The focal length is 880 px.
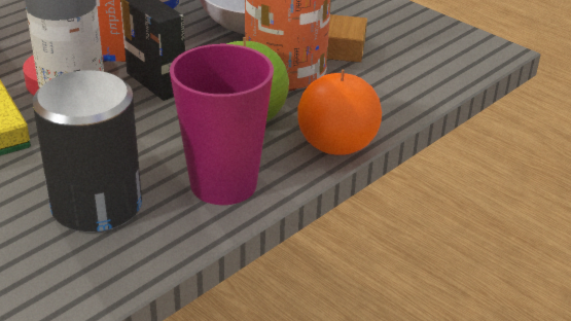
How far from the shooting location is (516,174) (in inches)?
72.48

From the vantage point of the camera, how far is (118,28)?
889 mm

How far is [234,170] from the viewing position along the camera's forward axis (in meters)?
0.701

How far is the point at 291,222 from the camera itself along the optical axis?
0.730 m

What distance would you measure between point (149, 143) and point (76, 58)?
0.100m

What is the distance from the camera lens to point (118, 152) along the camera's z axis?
25.87 inches

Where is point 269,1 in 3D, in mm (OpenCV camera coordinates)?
(-15, -147, 815)

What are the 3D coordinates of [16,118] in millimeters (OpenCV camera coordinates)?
(-238, -37, 775)

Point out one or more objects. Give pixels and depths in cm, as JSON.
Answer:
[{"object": "block", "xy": [347, 38], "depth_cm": 91.1}, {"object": "box", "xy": [151, 41], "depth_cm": 82.6}]

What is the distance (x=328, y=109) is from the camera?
29.33 inches

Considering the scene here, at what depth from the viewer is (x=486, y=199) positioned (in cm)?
177.0

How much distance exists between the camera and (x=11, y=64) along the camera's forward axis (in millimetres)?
902
